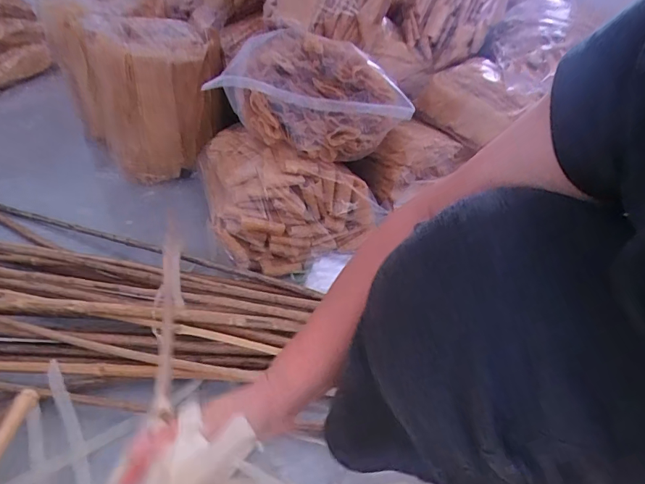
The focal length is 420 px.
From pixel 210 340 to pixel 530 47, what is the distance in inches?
37.65

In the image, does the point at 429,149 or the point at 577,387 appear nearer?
the point at 577,387

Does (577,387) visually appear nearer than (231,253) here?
Yes

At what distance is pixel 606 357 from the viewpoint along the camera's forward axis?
0.662 ft

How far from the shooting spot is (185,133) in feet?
3.73

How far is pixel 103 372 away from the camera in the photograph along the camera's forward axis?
63.6 cm

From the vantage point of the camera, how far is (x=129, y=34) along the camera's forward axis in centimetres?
92.8

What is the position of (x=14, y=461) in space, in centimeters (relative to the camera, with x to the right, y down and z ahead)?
(-39.2, 28.0, 53.3)

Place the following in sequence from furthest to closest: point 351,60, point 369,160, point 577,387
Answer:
point 369,160 → point 351,60 → point 577,387

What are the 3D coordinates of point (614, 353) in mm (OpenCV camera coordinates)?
(140, 53, 201)

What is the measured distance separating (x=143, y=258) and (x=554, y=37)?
1059 millimetres

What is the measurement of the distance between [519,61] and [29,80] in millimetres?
1752

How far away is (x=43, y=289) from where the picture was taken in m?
0.75

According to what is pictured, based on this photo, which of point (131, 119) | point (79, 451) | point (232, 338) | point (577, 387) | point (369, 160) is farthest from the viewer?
point (131, 119)

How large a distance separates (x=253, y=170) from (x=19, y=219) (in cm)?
59.4

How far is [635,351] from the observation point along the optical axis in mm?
197

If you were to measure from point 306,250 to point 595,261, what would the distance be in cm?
66.7

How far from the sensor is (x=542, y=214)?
0.23 m

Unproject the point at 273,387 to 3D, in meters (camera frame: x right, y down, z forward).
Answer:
(-0.041, 0.123, 0.355)

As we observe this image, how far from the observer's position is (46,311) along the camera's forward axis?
2.268 feet

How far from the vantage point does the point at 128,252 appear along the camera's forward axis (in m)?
0.91

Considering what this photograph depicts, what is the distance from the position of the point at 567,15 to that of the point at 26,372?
1460 mm

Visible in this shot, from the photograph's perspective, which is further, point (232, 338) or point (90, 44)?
point (90, 44)
